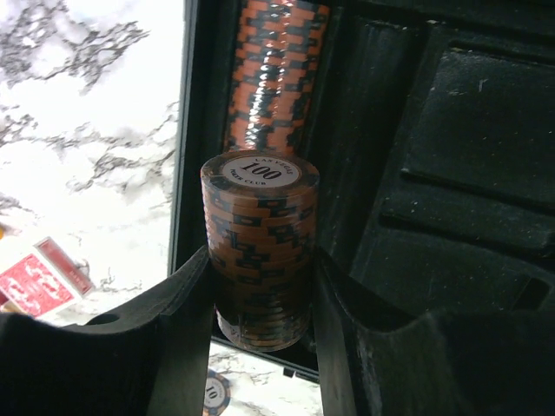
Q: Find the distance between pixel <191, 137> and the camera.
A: 0.171 m
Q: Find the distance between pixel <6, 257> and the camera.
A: 0.344 m
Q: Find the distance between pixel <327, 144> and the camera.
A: 0.189 m
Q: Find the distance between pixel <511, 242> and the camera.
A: 0.186 m
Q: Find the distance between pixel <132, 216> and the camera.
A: 0.275 m
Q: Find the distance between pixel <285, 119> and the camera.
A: 0.159 m
